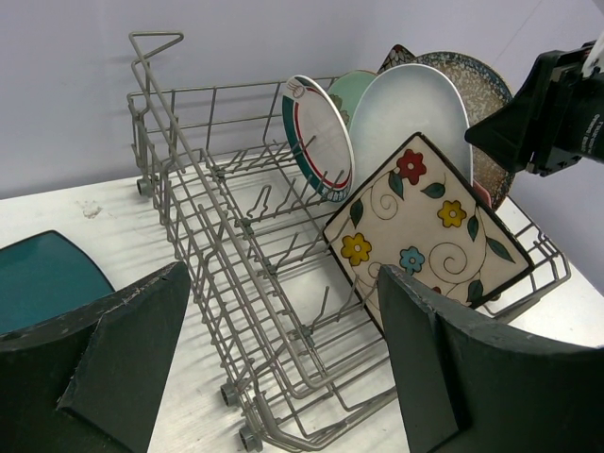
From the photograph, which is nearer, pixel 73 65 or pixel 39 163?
pixel 73 65

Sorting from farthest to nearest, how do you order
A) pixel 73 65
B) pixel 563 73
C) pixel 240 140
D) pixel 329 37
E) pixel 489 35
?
pixel 489 35, pixel 240 140, pixel 329 37, pixel 73 65, pixel 563 73

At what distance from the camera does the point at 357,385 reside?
0.499 m

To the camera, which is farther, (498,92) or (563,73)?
(498,92)

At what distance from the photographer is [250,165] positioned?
643 millimetres

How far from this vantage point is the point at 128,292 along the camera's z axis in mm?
108

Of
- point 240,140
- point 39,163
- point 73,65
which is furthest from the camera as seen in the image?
point 240,140

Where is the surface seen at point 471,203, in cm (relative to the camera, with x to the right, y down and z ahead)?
(20.5, -3.1, 42.7)

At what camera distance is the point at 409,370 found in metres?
0.107

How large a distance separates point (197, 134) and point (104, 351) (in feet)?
1.789

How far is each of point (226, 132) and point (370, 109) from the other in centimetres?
24.0

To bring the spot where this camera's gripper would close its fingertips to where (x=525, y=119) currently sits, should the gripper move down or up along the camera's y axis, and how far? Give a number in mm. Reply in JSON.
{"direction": "up", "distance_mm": 113}

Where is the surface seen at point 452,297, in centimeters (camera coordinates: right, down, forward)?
(19.0, 8.2, 44.6)

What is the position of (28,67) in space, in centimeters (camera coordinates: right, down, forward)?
(-29.5, -18.0, 40.6)

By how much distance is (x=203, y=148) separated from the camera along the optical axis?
2.001 ft

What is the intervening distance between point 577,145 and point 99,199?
0.586 meters

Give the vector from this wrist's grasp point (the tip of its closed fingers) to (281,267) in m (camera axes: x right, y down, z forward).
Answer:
(-0.015, 0.040, 0.414)

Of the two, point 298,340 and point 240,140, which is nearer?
point 298,340

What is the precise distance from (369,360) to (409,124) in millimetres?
335

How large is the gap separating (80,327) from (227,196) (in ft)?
1.748

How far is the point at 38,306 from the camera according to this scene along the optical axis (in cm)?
43.8

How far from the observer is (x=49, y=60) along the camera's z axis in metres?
0.411

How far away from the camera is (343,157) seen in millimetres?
536

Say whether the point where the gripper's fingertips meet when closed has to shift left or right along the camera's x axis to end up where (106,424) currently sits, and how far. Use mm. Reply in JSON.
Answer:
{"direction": "left", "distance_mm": 39}

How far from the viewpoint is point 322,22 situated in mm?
547

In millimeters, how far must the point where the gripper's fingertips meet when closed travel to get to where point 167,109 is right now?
288

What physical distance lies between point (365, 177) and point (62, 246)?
43.0cm
